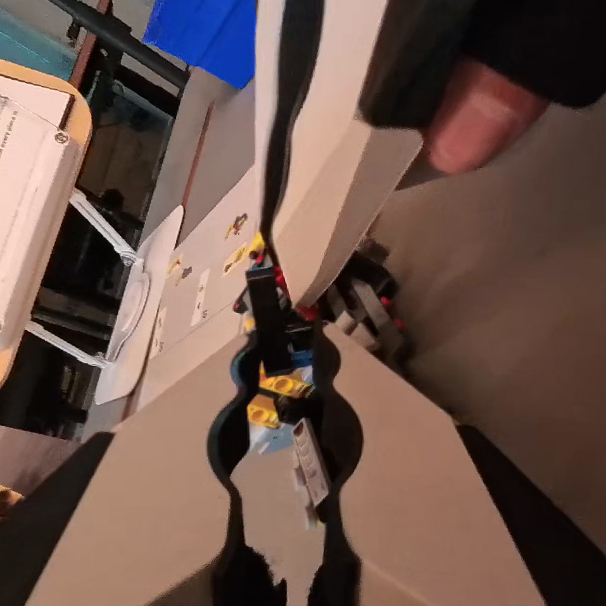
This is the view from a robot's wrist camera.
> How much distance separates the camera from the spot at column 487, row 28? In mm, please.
88mm
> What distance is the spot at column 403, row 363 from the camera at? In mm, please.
209mm
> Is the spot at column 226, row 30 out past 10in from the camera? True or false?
true
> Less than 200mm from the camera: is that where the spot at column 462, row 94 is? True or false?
true
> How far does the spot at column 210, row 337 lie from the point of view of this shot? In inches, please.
15.1in
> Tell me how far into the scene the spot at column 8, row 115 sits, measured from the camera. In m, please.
0.511m
